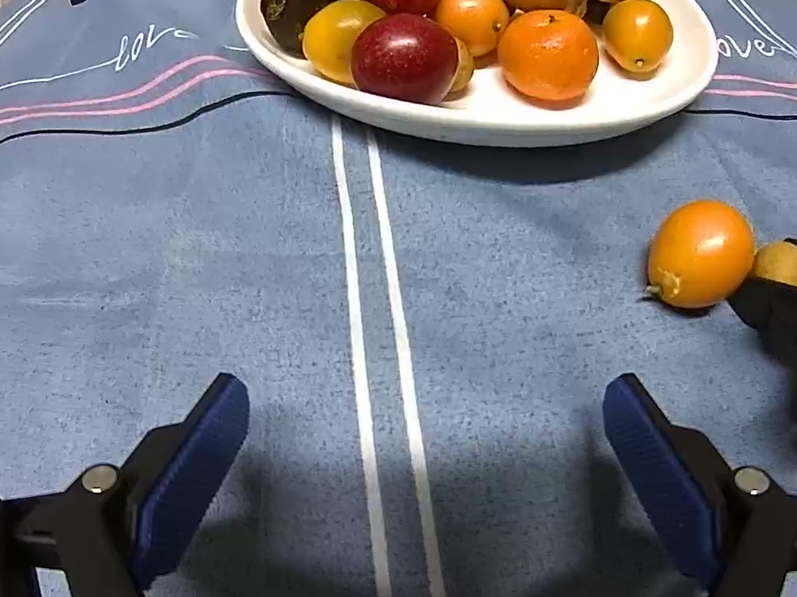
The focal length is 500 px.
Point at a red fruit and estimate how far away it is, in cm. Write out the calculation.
Pixel: (408, 58)
Edge pixels: (353, 46), (457, 66)
Size in pixels = sqrt((457 - 353)^2 + (66 - 46)^2) = 106 px
Physical size: about 3.8 cm
Distance from the camera = focal length * physical size / size in pixels = 500 * 3.8 / 106 = 17.9 cm
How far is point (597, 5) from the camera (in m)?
0.234
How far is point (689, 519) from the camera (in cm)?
6.6
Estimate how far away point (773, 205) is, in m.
0.183
